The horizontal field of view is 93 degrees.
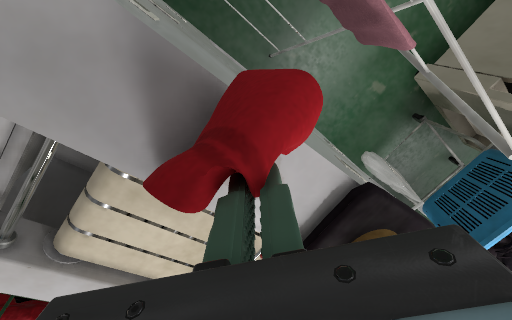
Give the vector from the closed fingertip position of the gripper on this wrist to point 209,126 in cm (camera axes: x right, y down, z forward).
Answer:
(-3.3, -3.5, 2.1)

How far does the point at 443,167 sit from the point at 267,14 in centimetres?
204.4

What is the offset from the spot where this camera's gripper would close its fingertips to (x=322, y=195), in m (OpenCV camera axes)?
(0.096, 0.040, 0.203)

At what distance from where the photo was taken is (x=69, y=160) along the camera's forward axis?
985mm

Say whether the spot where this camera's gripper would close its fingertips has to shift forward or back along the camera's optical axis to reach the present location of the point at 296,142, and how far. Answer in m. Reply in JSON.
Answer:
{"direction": "back", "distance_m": 0.019}

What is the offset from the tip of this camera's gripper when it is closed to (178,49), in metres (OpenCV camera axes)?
(-0.072, -0.114, 0.075)

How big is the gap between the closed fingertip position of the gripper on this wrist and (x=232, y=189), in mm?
28

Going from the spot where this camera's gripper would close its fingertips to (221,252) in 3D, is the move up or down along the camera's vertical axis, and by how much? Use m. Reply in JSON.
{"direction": "down", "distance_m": 0.021}

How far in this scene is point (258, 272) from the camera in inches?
2.38

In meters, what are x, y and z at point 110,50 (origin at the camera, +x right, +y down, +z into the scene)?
(-0.129, -0.097, 0.217)

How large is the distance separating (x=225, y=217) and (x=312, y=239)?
0.308m

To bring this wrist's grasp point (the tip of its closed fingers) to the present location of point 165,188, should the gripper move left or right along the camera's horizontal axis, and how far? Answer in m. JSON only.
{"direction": "left", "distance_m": 0.043}

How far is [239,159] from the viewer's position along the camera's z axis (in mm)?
111

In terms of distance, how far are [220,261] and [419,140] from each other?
2.353m

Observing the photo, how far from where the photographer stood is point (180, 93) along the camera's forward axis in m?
0.247

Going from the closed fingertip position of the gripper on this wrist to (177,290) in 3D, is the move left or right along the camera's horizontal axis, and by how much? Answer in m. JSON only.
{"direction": "left", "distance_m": 0.020}

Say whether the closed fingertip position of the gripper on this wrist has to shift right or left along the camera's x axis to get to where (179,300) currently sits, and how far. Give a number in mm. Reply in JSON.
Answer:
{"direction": "left", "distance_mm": 19}

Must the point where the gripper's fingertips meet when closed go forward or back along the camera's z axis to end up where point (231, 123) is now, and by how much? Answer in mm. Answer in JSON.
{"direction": "back", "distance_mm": 22}

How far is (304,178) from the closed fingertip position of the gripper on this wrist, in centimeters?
19.3

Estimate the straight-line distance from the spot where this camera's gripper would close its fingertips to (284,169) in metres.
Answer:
0.171
